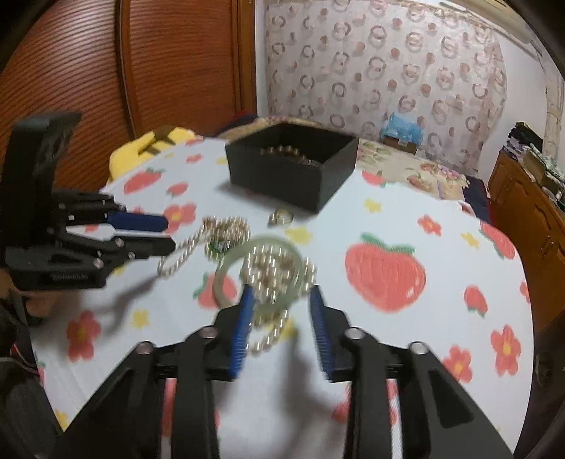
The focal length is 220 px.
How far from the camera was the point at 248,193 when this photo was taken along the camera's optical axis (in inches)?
10.34

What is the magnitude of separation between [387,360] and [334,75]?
217.0cm

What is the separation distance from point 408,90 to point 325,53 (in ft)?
2.650

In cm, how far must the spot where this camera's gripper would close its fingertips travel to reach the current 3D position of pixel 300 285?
2.8

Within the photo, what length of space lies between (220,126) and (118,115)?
633 millimetres

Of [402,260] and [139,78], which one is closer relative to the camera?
[402,260]

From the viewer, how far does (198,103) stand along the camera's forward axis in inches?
36.34

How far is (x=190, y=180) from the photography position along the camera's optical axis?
0.294 meters

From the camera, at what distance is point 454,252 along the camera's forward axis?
0.607ft

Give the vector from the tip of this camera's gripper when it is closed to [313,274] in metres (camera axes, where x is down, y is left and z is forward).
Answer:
(-0.007, -0.025, 0.044)

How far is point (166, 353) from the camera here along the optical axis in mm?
62

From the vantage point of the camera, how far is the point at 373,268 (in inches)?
6.99

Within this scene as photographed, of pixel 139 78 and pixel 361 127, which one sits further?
pixel 361 127

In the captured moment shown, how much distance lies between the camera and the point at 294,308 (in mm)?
155

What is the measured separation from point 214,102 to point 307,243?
1.188 m

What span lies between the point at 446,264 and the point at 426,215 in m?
0.080

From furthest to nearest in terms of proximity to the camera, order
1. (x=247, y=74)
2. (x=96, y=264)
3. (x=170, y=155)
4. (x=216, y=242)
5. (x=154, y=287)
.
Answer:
(x=247, y=74) > (x=170, y=155) > (x=216, y=242) > (x=154, y=287) > (x=96, y=264)

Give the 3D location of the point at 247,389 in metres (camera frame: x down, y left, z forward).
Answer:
(0.096, 0.021, 0.112)

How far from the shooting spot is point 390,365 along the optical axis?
6.4 centimetres

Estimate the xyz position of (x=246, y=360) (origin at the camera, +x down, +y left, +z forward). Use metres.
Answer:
(0.081, 0.023, 0.126)

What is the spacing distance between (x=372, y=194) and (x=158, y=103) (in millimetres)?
982

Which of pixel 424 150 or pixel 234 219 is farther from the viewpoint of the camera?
pixel 424 150

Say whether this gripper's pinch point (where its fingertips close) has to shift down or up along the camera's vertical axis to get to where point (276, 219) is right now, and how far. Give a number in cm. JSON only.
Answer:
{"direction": "up", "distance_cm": 5.6}

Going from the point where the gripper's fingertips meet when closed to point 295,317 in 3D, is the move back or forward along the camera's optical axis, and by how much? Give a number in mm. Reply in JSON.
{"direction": "forward", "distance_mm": 20}

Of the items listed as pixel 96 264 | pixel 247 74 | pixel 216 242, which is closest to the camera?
pixel 96 264

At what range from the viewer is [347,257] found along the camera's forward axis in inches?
7.39

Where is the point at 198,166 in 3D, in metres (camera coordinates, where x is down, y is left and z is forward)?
(-0.119, 0.137, 0.330)
